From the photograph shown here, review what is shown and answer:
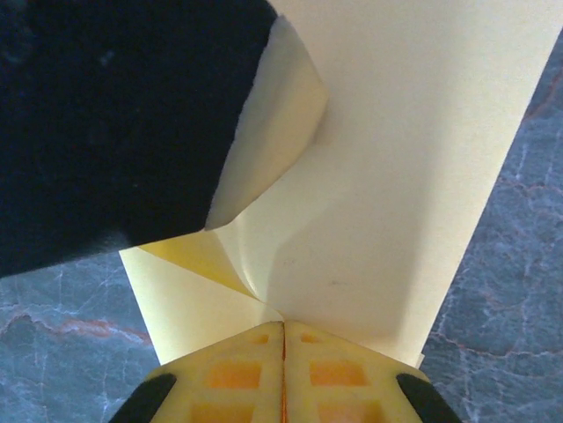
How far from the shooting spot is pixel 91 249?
53 millimetres

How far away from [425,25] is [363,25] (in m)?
0.01

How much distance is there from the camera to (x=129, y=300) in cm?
11.0

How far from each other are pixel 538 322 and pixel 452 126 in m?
0.05

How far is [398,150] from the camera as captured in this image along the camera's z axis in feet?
0.28

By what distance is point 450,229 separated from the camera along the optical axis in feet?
0.28

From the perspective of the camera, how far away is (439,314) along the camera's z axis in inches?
3.37

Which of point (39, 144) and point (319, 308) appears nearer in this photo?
point (39, 144)

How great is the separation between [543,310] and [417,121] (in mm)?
53

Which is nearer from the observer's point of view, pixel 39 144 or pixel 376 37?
pixel 39 144

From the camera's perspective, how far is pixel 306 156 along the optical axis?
93 mm

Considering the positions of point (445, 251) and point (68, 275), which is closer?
point (445, 251)

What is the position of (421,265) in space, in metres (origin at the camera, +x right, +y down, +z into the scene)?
(0.034, 0.014, 0.086)

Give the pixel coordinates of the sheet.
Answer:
(405, 168)

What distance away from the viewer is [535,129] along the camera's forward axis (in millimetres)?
78

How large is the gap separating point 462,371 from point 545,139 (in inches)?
2.31

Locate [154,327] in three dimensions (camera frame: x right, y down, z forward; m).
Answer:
(-0.041, 0.038, 0.108)

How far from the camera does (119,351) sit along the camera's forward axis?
11.2cm
